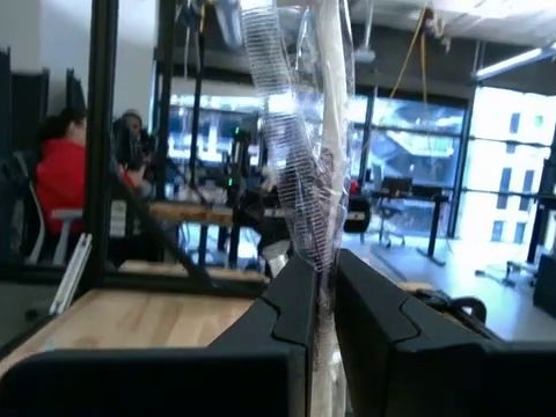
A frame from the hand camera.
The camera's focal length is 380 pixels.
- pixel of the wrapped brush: <307, 151>
